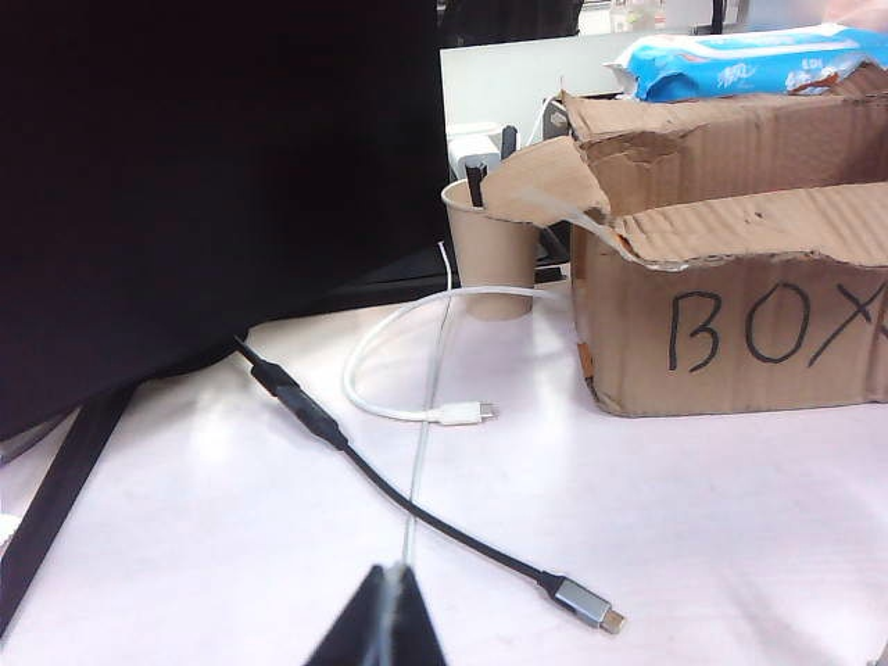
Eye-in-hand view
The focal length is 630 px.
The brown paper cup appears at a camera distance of forty-five centimetres.
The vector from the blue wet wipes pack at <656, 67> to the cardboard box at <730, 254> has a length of twenty-seven centimetres.
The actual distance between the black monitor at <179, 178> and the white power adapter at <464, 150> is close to thirty centimetres.
